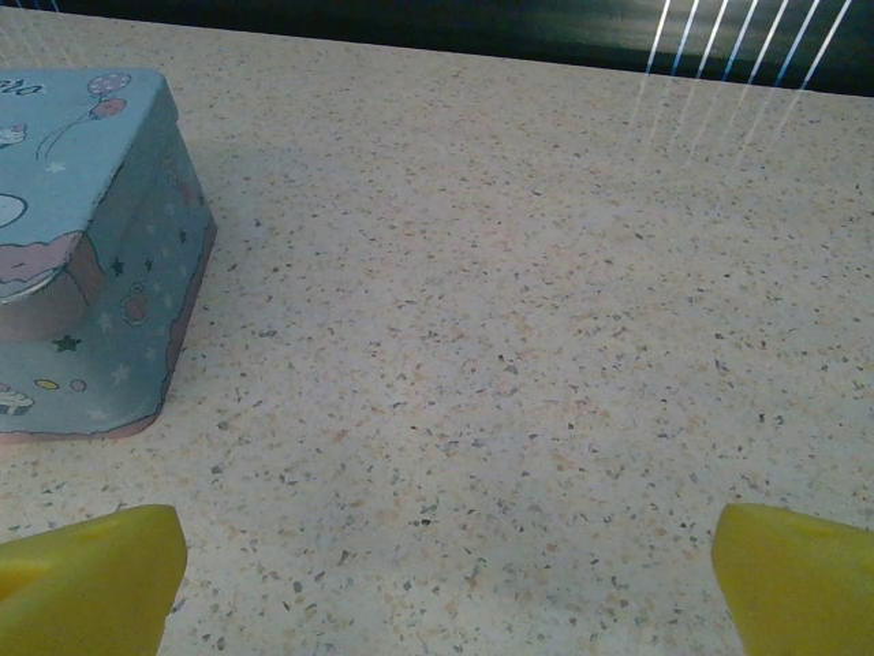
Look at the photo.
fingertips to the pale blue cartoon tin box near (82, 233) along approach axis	8 cm
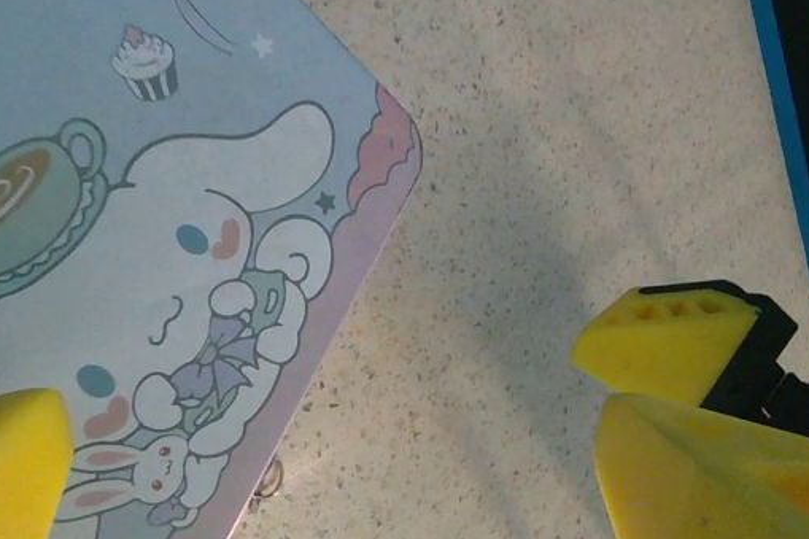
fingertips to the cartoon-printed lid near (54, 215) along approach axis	4 cm
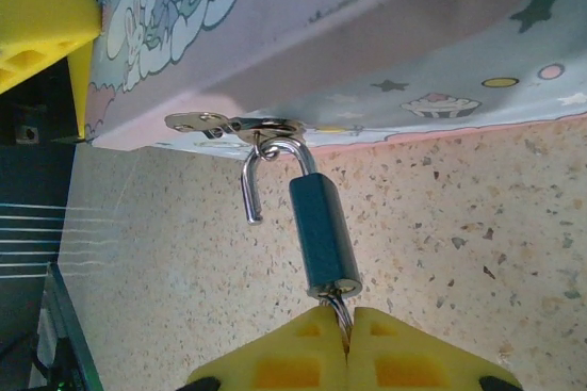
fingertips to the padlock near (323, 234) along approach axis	1 cm
